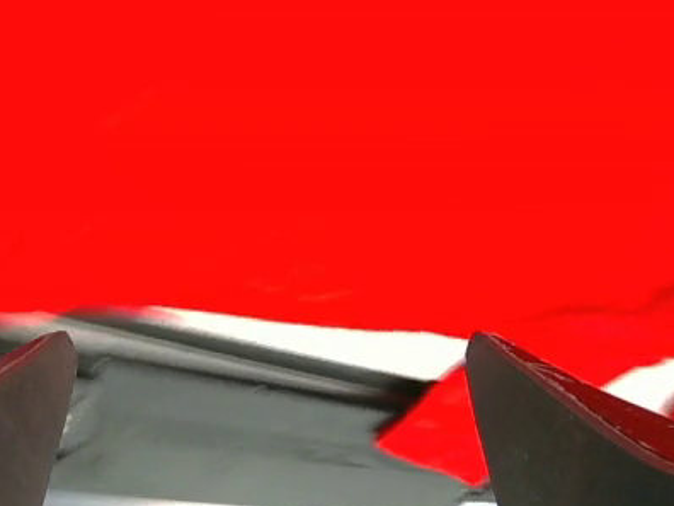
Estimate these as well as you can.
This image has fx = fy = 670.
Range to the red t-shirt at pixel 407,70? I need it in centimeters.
about 28.1 centimeters
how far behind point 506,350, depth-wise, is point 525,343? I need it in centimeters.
about 33.6 centimeters
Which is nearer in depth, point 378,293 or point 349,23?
point 349,23
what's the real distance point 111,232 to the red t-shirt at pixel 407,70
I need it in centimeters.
about 14.4 centimeters
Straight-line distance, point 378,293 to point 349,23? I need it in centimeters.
about 16.6 centimeters
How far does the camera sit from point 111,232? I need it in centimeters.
about 28.7 centimeters
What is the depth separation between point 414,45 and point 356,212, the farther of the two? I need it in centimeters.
about 5.4 centimeters
